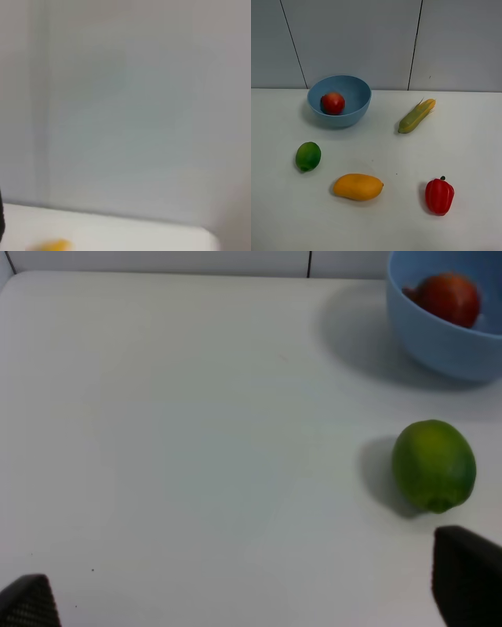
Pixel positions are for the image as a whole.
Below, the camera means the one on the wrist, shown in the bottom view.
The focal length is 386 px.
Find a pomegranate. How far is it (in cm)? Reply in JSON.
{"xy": [447, 297], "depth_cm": 42.6}
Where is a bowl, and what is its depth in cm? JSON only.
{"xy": [439, 340], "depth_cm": 39.3}
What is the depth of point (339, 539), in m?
0.332
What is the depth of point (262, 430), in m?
0.408
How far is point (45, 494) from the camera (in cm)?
35.6
